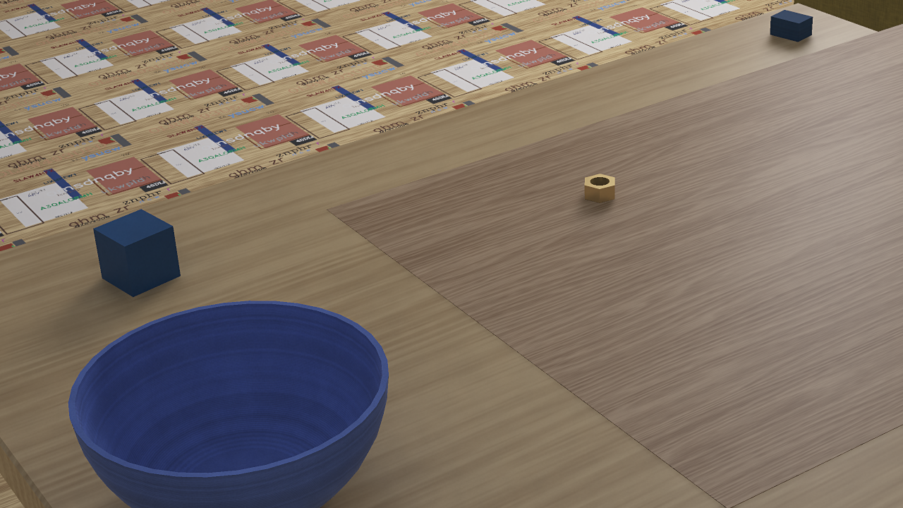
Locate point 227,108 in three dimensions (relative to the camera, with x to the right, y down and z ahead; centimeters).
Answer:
(-39.4, -25.6, 277.8)

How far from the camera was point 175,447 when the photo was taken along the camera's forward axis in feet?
2.545

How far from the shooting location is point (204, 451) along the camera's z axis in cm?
77.9

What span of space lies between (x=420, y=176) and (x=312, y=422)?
1.006 feet

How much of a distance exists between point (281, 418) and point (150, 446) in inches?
2.61

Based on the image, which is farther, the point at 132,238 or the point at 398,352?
the point at 132,238

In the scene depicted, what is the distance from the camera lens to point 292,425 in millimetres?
787

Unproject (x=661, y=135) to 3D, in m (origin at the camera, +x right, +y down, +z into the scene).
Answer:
(0.145, -0.082, 1.092)

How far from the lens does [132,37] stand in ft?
10.229

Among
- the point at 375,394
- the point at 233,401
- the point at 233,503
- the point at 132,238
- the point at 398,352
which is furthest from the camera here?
the point at 132,238

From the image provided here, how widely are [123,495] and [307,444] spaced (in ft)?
0.370

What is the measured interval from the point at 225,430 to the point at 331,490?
0.346 ft

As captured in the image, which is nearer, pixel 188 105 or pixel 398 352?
pixel 398 352

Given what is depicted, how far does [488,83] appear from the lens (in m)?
2.817

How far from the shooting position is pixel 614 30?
3017mm

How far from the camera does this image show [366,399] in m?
0.758

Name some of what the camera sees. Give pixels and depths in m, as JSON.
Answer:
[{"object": "nut", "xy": [600, 188], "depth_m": 1.001}, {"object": "cube", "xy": [137, 252], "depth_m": 0.921}]

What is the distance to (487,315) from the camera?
0.891 m
